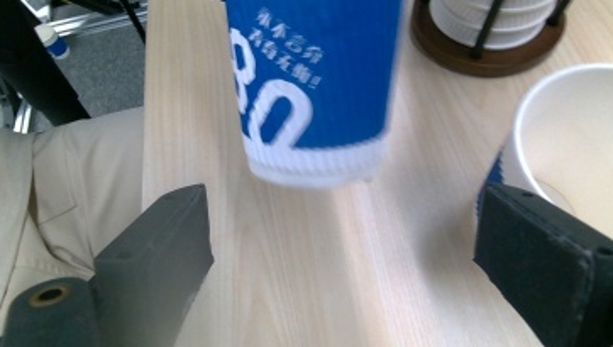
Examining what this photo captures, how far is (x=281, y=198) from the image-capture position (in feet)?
0.777

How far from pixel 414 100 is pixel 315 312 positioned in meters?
0.157

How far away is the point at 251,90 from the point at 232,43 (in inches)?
0.65

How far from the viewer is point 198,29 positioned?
1.026 ft

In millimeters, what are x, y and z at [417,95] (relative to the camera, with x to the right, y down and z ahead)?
(79, -55, 261)

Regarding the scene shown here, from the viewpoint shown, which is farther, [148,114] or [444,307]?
[148,114]

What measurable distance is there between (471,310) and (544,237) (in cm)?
14.6

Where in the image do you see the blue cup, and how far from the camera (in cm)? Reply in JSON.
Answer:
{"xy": [317, 73], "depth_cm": 11.8}

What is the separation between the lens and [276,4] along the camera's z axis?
109 millimetres

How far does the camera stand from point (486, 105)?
25.1 cm

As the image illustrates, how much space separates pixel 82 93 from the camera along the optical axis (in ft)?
3.901

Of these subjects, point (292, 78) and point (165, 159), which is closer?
point (292, 78)

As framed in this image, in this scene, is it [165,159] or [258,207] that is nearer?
[258,207]

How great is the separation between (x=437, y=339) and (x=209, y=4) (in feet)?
1.025

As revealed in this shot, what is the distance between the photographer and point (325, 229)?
22.5 centimetres

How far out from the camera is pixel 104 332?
0.216 feet

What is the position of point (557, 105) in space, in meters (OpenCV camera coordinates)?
(0.113, -0.030, 0.164)

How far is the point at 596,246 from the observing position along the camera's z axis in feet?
0.212
